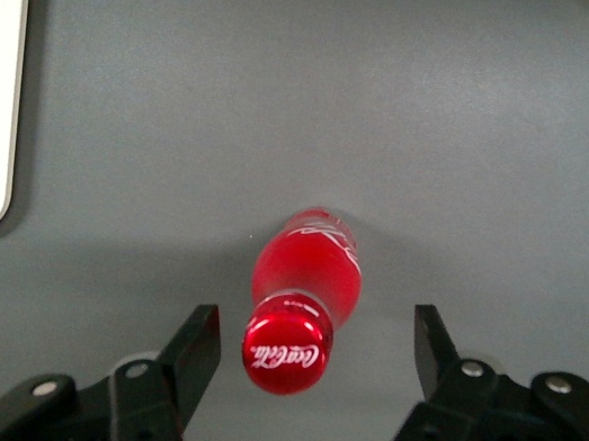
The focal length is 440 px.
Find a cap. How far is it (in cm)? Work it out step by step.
Pixel: (289, 333)
Edge pixels: (274, 393), (299, 293)
Size in pixels = sqrt((299 - 274)^2 + (393 - 293)^2) = 103 px
Real size ≈ 3.2 cm
Distance = focal length * real size / size in pixels = 440 * 3.2 / 103 = 13.7 cm
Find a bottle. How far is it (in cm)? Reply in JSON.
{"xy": [306, 272], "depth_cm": 16.4}
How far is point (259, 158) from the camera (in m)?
0.310
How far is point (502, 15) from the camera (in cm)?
31.1
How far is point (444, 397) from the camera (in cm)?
8.9
